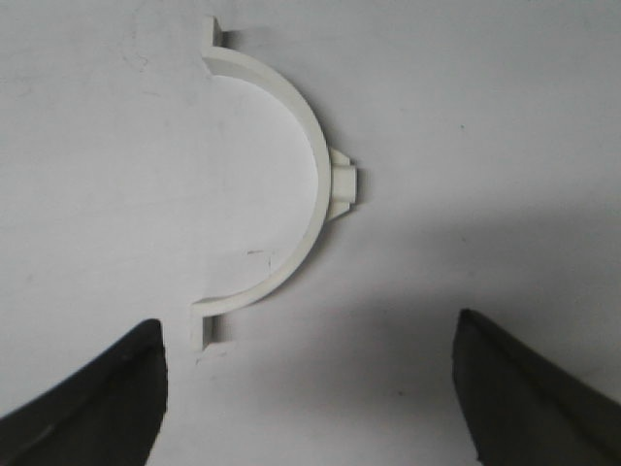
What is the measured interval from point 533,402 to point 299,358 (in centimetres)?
16.1

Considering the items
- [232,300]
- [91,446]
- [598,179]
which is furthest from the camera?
[598,179]

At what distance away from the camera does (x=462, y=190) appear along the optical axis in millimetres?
238

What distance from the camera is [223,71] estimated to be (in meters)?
0.241

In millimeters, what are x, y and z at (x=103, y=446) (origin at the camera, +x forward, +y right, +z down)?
(82, -35, 38)

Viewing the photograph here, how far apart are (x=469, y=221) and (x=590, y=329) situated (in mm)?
76

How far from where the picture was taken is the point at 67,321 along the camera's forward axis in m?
0.236

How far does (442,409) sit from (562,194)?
11.9cm

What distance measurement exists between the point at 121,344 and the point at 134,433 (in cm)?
1.7

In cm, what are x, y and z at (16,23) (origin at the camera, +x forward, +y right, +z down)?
(25.2, -15.2, -10.4)

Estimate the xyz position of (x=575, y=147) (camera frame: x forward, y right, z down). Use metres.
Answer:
(0.239, 0.133, -0.037)

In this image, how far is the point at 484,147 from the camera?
0.240m

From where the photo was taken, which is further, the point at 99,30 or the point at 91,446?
the point at 99,30

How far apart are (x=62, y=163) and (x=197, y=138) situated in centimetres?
6.9

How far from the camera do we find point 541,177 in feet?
0.780

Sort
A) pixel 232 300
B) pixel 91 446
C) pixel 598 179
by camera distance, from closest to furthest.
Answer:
pixel 91 446
pixel 232 300
pixel 598 179

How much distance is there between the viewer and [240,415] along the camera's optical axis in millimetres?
230

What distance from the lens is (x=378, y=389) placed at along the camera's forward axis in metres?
0.229

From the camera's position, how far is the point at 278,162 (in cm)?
24.2

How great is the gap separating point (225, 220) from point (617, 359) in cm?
20.0

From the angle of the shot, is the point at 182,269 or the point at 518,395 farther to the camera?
the point at 182,269

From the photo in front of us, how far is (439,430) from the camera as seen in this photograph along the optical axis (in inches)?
8.93
